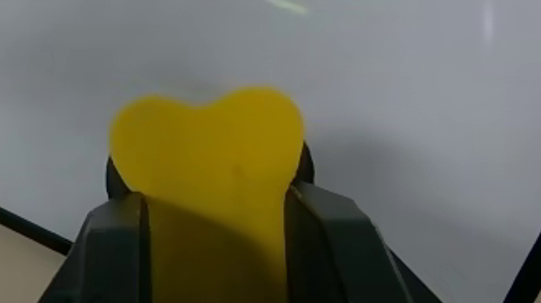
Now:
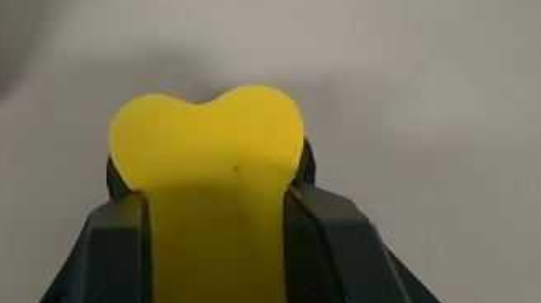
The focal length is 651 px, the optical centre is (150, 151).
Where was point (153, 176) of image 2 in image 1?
moved
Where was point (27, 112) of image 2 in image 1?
out of view
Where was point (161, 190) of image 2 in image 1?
moved
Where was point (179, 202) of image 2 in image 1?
moved
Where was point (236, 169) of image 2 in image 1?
moved
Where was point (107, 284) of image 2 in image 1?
on the gripper
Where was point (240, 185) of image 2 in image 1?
moved
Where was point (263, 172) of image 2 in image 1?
moved
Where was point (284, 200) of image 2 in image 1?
on the gripper
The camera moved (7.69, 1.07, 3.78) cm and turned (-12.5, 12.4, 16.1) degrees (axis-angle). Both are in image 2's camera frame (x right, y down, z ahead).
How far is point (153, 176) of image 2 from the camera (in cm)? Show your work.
Same point in image 1: it moved, so can't triangulate
Depth ≈ 9.7 cm
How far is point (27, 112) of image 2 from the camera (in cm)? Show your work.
Same point in image 1: out of view, so can't triangulate
Depth ≈ 13.5 cm
